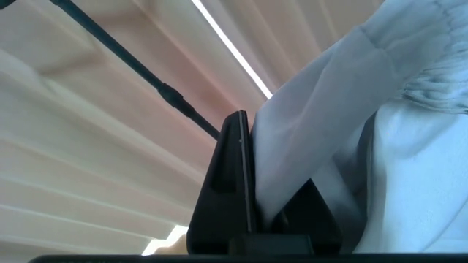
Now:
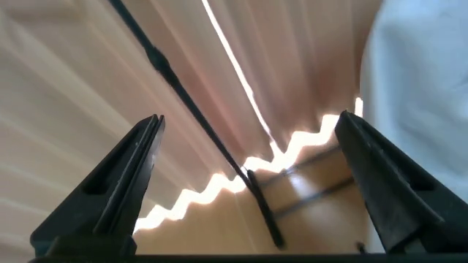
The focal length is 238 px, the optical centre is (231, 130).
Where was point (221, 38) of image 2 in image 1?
[236, 54]
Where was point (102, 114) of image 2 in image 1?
[133, 141]
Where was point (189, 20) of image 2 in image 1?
[200, 43]
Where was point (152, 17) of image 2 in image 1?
[164, 47]
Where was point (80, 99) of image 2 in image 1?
[112, 131]
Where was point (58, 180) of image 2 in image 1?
[106, 200]
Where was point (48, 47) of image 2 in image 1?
[77, 92]
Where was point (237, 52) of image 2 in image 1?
[254, 65]
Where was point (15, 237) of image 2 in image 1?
[82, 247]
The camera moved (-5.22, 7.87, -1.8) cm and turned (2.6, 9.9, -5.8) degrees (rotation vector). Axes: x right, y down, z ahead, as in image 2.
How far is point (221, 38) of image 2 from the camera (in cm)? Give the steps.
Match in image 1: (236, 54)
Lens distortion: small
With the camera's turn undone = (236, 54) rotated by (-2.6, -9.9, 5.8) degrees = (202, 64)
Parallax in y = 64 - 38 = 26 px
Pixels from centre = 64 - 130 = -66 px
Depth = (focal length · move down - pixels from centre · move ahead) / parallax = (238 · 7.87 - (-66) · (-1.8)) / 26 = (1873.06 - 118.8) / 26 = 1754.26 / 26 = 67.5 cm
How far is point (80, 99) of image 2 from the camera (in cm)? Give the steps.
Match in image 1: (112, 131)
Lens distortion: small
With the camera's turn undone = (112, 131) rotated by (-2.6, -9.9, 5.8) degrees = (55, 127)
Parallax in y = 127 - 99 = 28 px
Pixels from centre = 127 - 130 = -3 px
Depth = (focal length · move down - pixels from centre · move ahead) / parallax = (238 · 7.87 - (-3) · (-1.8)) / 28 = (1873.06 - 5.4) / 28 = 1867.66 / 28 = 66.7 cm
